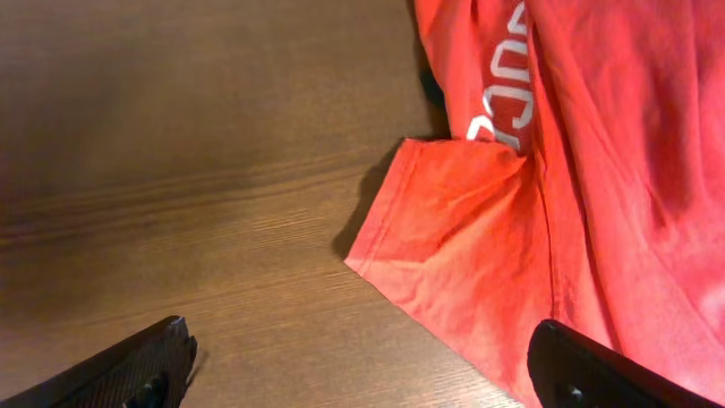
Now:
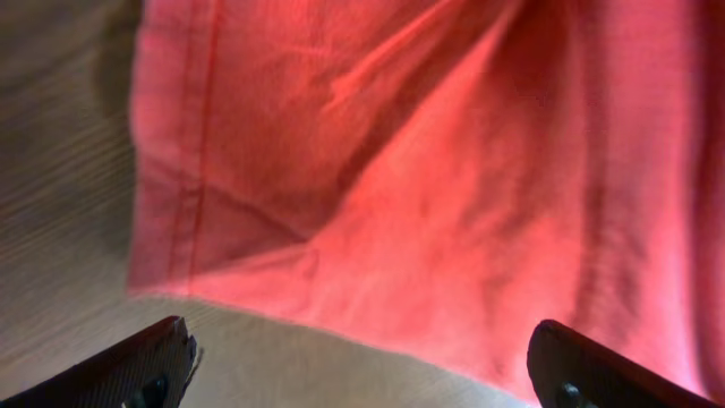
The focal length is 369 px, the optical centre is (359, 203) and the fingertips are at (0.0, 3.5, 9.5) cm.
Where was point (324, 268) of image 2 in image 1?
[425, 282]
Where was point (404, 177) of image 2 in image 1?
[470, 246]
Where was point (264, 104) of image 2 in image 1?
[420, 203]
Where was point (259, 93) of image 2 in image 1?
[420, 199]
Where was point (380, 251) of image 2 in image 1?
[453, 282]
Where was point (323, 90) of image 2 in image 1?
[443, 203]
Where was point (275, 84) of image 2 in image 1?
[427, 198]
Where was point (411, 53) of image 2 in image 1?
[481, 197]
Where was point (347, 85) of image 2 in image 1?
[453, 204]
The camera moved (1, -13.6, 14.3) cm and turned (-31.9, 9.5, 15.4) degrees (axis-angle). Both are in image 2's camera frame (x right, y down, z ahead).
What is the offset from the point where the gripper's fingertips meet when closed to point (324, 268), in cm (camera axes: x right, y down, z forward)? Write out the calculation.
In image 1: (425, 282)
Lens distortion: small
Without the rotation = (425, 282) rotated by (31.9, -9.5, -15.4) degrees = (354, 59)
Parallax in y = 59 − 268 = -209 px
Pixels from centre = 59 − 203 = -144 px
Depth = (focal length × move down − pixels from centre × move ahead) ÷ parallax = (369 × (-13.6) − (-144) × 14.3) ÷ (-209) = (-5018.4 − (-2059.2)) ÷ (-209) = -2959.2 ÷ (-209) = 14.2 cm
Right of the camera = (x − centre x) × depth ÷ focal length = (324 − 359) × 14.2 ÷ 369 = -1.3 cm
Down from the camera = (y − centre y) × depth ÷ focal length = (268 − 203) × 14.2 ÷ 369 = 2.5 cm
From the fingertips = (right, down, depth) − fingertips = (-1.3, 2.5, 14.2) − (0.0, 3.5, 9.5) = (-1.3, -1.0, 4.7) cm
Between the fingers? no
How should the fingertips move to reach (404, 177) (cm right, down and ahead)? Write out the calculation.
In image 1: (470, 246)
Lens distortion: small
Without the rotation = (470, 246) rotated by (31.9, -9.5, -15.4) degrees = (392, 7)
Parallax in y = 7 − 177 = -170 px
Pixels from centre = 7 − 203 = -196 px
Depth = (focal length × move down − pixels from centre × move ahead) ÷ parallax = (369 × (-13.6) − (-196) × 14.3) ÷ (-170) = (-5018.4 − (-2802.8)) ÷ (-170) = -2215.6 ÷ (-170) = 13.0 cm
Right of the camera = (x − centre x) × depth ÷ focal length = (404 − 359) × 13.0 ÷ 369 = 1.6 cm
Down from the camera = (y − centre y) × depth ÷ focal length = (177 − 203) × 13.0 ÷ 369 = -0.9 cm
From the fingertips = (right, down, depth) − fingertips = (1.6, -0.9, 13.0) − (0.0, 3.5, 9.5) = (1.6, -4.4, 3.5) cm
Between the fingers? no
